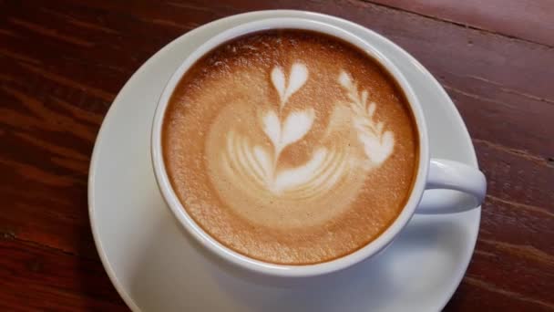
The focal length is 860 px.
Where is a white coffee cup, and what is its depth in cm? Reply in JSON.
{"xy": [422, 180], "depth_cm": 30.7}
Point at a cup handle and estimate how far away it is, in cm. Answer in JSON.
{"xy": [454, 182], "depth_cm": 31.0}
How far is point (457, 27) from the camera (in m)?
0.419
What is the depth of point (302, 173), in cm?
31.4
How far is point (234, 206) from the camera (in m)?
0.306
